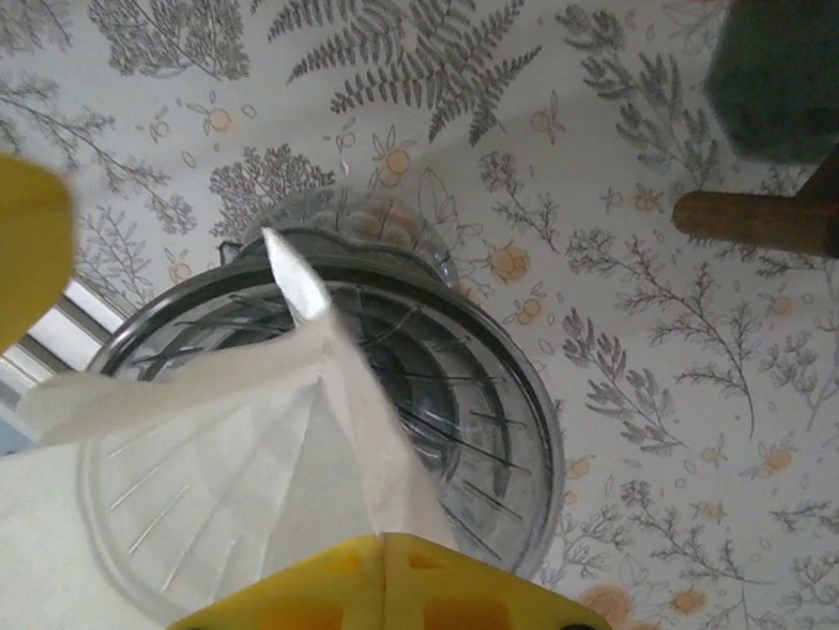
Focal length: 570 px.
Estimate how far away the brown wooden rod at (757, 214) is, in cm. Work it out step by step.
Real size: about 1.8 cm
Edge pixels: (754, 245), (759, 197)
Size in pixels = sqrt((759 - 754)^2 + (245 - 197)^2) = 48 px
Depth = focal length * real size / size in pixels = 570 * 1.8 / 48 = 21.4 cm
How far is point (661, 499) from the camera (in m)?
0.329
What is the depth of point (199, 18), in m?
0.238
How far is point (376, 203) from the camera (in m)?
0.267
